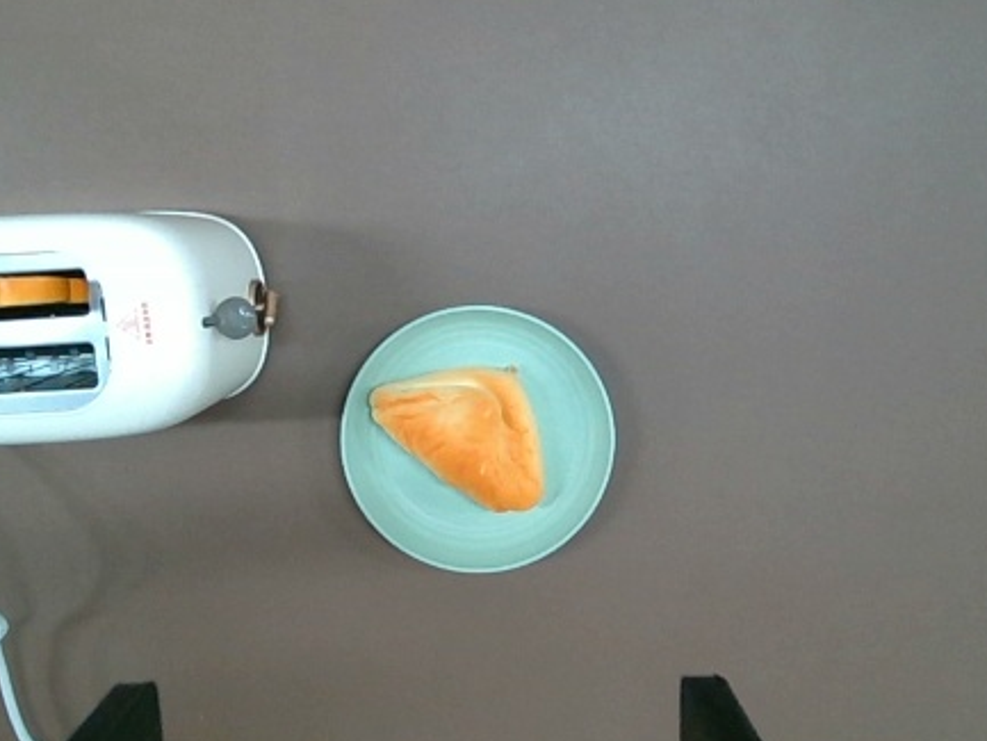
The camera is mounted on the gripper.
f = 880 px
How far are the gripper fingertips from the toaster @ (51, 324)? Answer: Roughly 0.419 m.
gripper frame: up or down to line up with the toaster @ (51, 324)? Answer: Up.
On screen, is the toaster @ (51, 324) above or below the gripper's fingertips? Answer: Above.
